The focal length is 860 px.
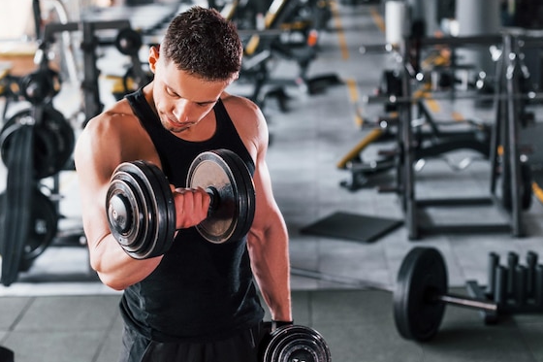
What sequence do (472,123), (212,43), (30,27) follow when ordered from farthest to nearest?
(30,27), (472,123), (212,43)

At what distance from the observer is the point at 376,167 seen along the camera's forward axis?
226 inches

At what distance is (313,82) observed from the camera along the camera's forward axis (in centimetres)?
909

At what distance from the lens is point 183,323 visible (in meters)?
1.75

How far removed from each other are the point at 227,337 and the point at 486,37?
11.4 ft

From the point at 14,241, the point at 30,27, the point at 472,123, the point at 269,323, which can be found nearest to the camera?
the point at 269,323

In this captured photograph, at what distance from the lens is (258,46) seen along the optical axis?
8285 millimetres

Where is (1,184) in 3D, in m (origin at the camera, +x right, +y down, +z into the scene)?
(-1.91, 0.03, 6.14)

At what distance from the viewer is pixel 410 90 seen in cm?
482

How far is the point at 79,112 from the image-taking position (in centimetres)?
458

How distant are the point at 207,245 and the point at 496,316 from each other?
7.48 feet

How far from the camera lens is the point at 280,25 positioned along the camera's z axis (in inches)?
348

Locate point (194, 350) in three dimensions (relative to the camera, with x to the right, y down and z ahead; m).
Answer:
(-0.16, 0.35, 1.76)

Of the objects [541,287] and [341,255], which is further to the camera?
[341,255]

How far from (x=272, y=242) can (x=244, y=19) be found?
25.7 feet

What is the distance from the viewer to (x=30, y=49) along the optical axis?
1027 centimetres

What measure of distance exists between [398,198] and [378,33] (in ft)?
27.6

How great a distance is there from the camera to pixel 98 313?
3903 millimetres

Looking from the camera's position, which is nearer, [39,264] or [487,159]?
[39,264]

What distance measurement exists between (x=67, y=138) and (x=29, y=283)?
753 mm

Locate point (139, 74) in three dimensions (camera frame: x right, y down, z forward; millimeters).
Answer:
(-704, -567, 4601)

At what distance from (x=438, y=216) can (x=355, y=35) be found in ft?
28.5

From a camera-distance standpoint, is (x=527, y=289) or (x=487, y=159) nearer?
(x=527, y=289)
